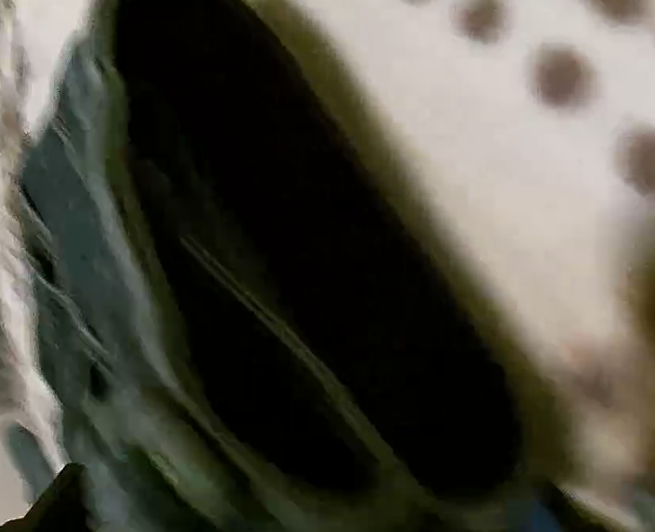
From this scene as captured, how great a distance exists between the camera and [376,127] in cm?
9.7

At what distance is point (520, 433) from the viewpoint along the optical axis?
0.088 metres

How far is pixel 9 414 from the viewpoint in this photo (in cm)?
172.3

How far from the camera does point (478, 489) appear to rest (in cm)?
8.3

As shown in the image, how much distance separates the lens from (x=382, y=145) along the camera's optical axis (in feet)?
0.318

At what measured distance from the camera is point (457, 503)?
82 millimetres

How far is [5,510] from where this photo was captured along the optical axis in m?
1.537

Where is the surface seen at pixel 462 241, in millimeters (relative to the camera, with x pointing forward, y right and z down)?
(89, 25, -5)

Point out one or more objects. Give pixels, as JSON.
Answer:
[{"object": "jeans", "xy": [272, 307]}]

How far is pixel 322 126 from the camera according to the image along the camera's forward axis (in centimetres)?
10.0
